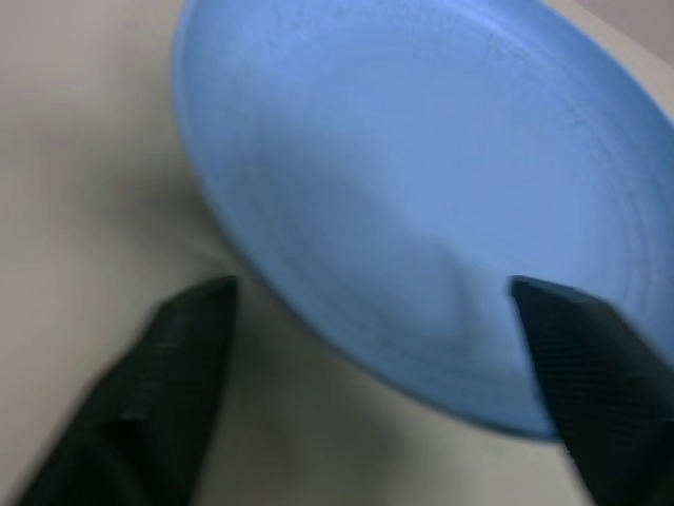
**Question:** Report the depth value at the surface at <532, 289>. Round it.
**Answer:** That's 4in.

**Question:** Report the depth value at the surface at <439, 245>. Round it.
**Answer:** That's 5in.

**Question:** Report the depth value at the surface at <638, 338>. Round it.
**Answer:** That's 3in.

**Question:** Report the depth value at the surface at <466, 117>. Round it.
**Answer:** That's 6in.

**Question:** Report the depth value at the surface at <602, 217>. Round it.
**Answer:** That's 6in.

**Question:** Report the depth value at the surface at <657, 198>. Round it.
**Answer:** That's 7in.

